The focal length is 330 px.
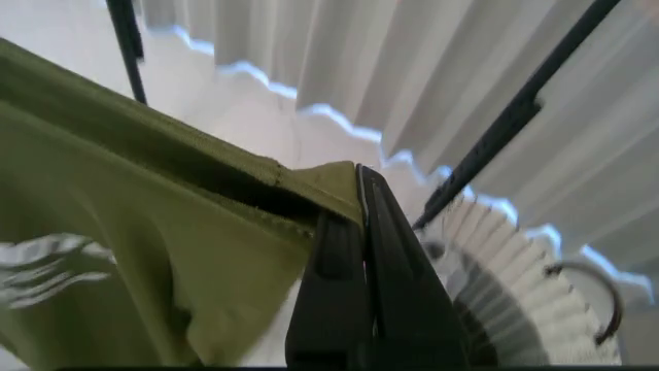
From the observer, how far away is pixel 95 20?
1.454m

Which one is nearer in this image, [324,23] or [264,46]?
[324,23]

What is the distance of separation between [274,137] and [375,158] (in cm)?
41.3

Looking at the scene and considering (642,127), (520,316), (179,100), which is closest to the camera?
(520,316)

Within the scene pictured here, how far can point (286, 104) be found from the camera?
4.705 ft

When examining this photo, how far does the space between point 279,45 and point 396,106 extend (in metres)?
0.526

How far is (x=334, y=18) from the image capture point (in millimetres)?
1138

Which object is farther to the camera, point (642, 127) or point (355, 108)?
point (355, 108)

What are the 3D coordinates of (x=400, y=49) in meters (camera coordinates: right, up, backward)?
(0.251, 0.458, -1.126)

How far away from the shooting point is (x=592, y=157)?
103.9 centimetres

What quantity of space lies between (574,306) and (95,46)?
179.0 cm

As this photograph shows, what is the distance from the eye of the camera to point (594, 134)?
1.011 metres

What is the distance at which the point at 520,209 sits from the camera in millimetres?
1302

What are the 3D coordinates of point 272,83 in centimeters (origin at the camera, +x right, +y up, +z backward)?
(-23.5, 44.4, -146.4)

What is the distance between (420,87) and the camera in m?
1.137

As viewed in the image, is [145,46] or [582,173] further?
[145,46]

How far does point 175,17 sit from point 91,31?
0.350 meters

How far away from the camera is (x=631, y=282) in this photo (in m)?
1.286

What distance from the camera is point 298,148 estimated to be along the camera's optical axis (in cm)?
130.0

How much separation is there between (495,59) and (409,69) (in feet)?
0.917

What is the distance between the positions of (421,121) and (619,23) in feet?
1.899

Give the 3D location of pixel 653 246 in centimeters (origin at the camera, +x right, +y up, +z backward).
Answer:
(116.0, -21.9, -116.3)

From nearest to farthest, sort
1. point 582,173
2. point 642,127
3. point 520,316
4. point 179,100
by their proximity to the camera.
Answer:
1. point 520,316
2. point 642,127
3. point 582,173
4. point 179,100
